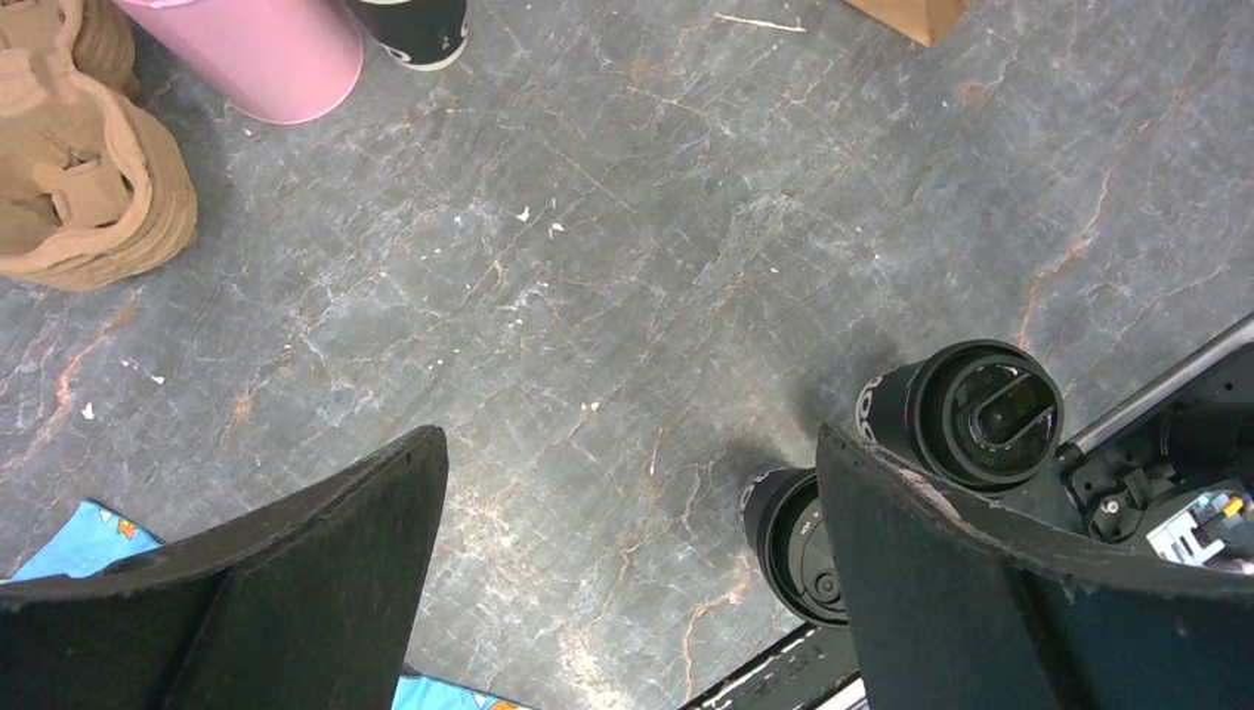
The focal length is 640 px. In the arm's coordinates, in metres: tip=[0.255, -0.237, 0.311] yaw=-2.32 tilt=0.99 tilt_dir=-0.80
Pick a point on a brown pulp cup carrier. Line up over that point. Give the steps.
Brown pulp cup carrier: at (98, 198)
Spot straight below the gripper: (602, 430)
Error right in the picture ≈ -0.307 m
Error up in the picture ≈ 0.142 m
Picture right, in the arm's axes = (cos(yaw), sin(yaw)) = (cos(-2.32), sin(-2.32)) = (-0.681, -0.732)
Picture up, in the arm's axes = (-sin(yaw), cos(yaw)) = (0.732, -0.681)
Move = error right × picture right + error up × picture up = -0.307 × (-0.681, -0.732) + 0.142 × (0.732, -0.681) = (0.313, 0.128) m
New position = tip + move = (0.255, -0.237) + (0.313, 0.128) = (0.568, -0.109) m
Length of the move = √(0.313² + 0.128²) = 0.338 m
Lined up before moving (within 0.02 m)? 0.338 ≥ 0.02, so no
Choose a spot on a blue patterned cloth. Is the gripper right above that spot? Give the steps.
Blue patterned cloth: at (98, 539)
Spot straight below the gripper: (602, 430)
Error right in the picture ≈ -0.327 m
Error up in the picture ≈ -0.068 m
Picture right, in the arm's axes = (cos(yaw), sin(yaw)) = (cos(-2.32), sin(-2.32)) = (-0.681, -0.732)
Picture up, in the arm's axes = (-sin(yaw), cos(yaw)) = (0.732, -0.681)
Move = error right × picture right + error up × picture up = -0.327 × (-0.681, -0.732) + (-0.068) × (0.732, -0.681) = (0.173, 0.286) m
New position = tip + move = (0.255, -0.237) + (0.173, 0.286) = (0.428, 0.049) m
Length of the move = √(0.173² + 0.286²) = 0.334 m
Lined up (within 0.02 m)? 0.334 ≥ 0.02, so no
